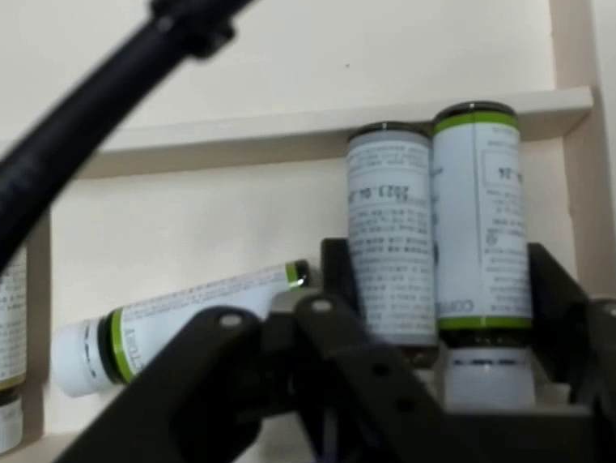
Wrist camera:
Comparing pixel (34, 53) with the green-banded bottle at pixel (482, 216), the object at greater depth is pixel (34, 53).
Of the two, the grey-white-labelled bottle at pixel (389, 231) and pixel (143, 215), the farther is pixel (143, 215).
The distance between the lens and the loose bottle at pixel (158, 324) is 0.181 m.
